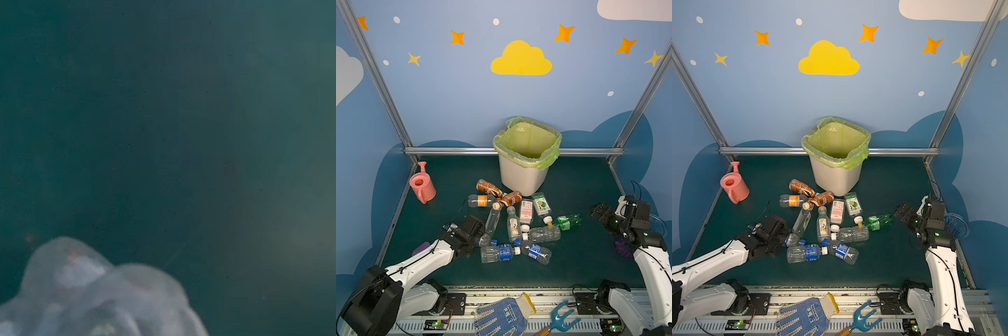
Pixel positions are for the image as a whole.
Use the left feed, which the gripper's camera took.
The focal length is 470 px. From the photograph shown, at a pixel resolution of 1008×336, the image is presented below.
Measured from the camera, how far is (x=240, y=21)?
12.9 centimetres

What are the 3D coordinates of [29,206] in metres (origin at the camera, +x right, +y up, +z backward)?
(-0.031, -0.009, -0.103)

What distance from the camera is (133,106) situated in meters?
0.115

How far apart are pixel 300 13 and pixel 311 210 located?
0.175ft

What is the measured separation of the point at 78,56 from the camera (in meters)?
0.108

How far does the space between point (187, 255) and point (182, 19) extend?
5.6 centimetres

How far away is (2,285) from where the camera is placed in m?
0.100

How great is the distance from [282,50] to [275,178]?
3.3cm

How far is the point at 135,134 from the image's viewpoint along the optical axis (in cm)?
11.6

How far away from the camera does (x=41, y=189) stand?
104 mm

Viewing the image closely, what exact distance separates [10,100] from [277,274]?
9.0cm

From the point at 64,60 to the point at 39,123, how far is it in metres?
0.014

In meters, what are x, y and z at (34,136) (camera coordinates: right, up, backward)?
(-0.030, 0.006, -0.103)

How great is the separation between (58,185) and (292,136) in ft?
0.236

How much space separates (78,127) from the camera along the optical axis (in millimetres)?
108

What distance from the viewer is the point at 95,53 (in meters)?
0.110

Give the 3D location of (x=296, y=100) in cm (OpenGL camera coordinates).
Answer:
(3.7, 1.7, -14.1)

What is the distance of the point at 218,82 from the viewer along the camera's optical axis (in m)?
0.127
